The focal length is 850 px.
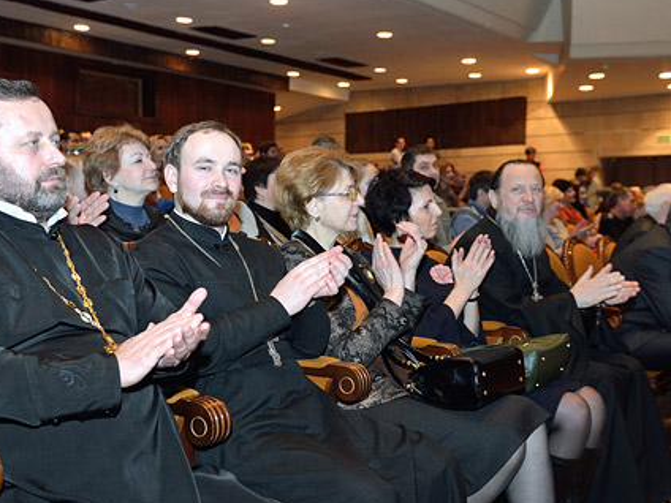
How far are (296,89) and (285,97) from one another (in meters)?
0.49

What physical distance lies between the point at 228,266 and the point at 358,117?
1496 cm

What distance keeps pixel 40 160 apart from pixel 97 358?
492mm

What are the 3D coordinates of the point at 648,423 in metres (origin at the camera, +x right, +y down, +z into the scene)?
(1.19, 0.66, 3.29)

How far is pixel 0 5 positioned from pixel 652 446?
9.21m

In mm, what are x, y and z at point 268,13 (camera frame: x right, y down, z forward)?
(-826, -2894, 10499)

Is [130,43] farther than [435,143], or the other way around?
[435,143]

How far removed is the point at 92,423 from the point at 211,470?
0.39m

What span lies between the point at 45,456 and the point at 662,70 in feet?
41.9

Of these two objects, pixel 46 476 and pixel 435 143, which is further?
pixel 435 143

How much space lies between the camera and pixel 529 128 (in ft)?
51.9

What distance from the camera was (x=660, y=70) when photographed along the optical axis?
12807mm

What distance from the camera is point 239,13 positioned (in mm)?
10527

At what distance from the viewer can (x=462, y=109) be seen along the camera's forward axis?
16078 millimetres

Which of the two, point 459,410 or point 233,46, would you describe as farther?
point 233,46

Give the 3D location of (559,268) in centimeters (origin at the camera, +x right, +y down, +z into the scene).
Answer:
(106, 8, 409)

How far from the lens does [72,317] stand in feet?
5.67

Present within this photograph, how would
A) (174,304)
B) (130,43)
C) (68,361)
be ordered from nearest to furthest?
(68,361) < (174,304) < (130,43)

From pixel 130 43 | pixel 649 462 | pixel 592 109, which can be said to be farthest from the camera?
pixel 592 109

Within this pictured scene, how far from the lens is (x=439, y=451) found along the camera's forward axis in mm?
2154

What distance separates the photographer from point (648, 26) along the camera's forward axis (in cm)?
1119

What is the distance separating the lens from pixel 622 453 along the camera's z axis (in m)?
3.00

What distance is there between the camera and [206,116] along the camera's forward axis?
1391 centimetres
